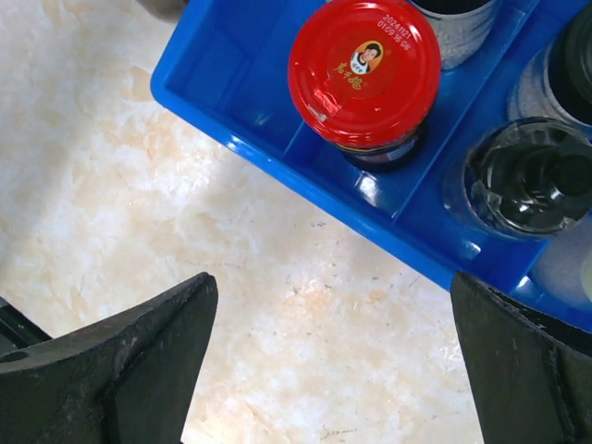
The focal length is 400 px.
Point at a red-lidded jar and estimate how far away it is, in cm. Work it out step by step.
Location: (364, 55)
Opposite edges: (289, 86), (437, 86)
Size in the image = 437 − 289 = 148 px
Real size ≈ 6.3 cm
Distance = focal length × real size ÷ size in the image = 400 × 6.3 ÷ 148 = 17.0 cm
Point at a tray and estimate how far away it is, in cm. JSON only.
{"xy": [220, 74], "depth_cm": 28.9}
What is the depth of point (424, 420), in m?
0.32
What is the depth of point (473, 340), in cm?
12.4
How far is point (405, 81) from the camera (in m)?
0.17
